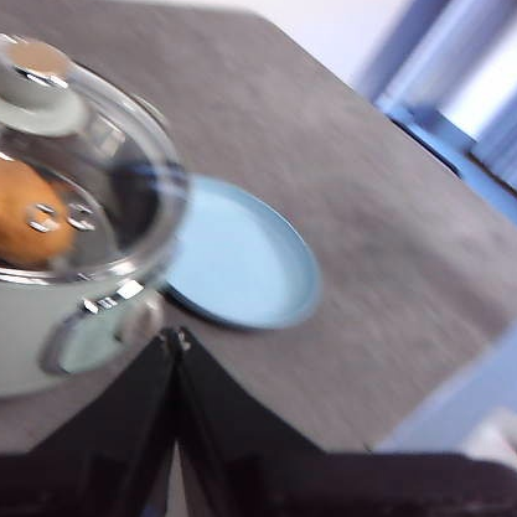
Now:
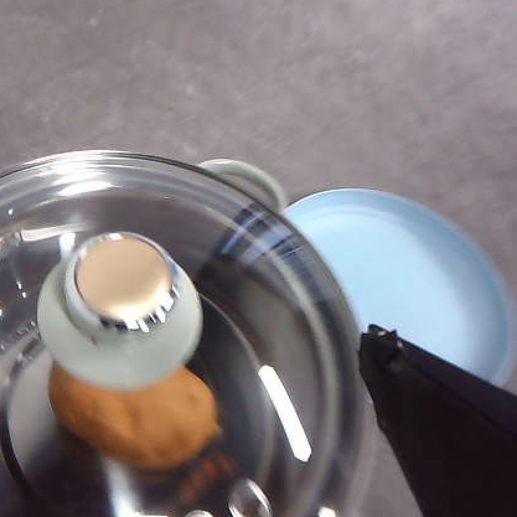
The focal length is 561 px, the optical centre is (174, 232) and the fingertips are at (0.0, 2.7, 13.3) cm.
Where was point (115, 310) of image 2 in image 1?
[24, 66]
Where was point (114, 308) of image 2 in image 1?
[23, 65]
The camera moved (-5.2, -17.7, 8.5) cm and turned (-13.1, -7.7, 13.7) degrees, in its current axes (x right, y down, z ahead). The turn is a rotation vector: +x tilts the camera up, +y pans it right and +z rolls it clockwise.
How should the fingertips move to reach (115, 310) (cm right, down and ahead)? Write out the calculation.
Match in image 1: (24, 66)
Lens distortion: small
With the camera's turn undone = (24, 66) rotated by (13.1, 7.7, -13.7) degrees = (40, -41)
Disparity in y = -41 - 310 = -351 px
Pixels from centre = -41 - 232 = -273 px
Depth = (focal length * move down - pixels from centre * move ahead) / disparity = (561 * (-17.7) - (-273) * 8.5) / (-351) = (-9929.7 - (-2320.5)) / (-351) = -7609.2 / (-351) = 21.7 cm
Right of the camera = (x - centre x) * depth / focal length = (115 - 174) * 21.7 / 561 = -2.3 cm
Down from the camera = (y - centre y) * depth / focal length = (310 - 232) * 21.7 / 561 = 3.0 cm
From the fingertips = (right, down, depth) - fingertips = (-2.3, 3.0, 21.7) - (0.0, 2.7, 13.3) = (-2.3, 0.3, 8.4) cm
Is that point where the fingertips would close? no
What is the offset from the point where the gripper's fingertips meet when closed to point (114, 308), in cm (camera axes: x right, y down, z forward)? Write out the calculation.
Match in image 1: (23, 65)
Lens distortion: small
With the camera's turn undone = (23, 65) rotated by (13.1, 7.7, -13.7) degrees = (38, -42)
Disparity in y = -42 - 308 = -350 px
Pixels from centre = -42 - 232 = -274 px
Depth = (focal length * move down - pixels from centre * move ahead) / disparity = (561 * (-17.7) - (-274) * 8.5) / (-350) = (-9929.7 - (-2329)) / (-350) = -7600.7 / (-350) = 21.7 cm
Right of the camera = (x - centre x) * depth / focal length = (114 - 174) * 21.7 / 561 = -2.3 cm
Down from the camera = (y - centre y) * depth / focal length = (308 - 232) * 21.7 / 561 = 2.9 cm
From the fingertips = (right, down, depth) - fingertips = (-2.3, 2.9, 21.7) - (0.0, 2.7, 13.3) = (-2.3, 0.2, 8.4) cm
Is that point where the fingertips would close? no
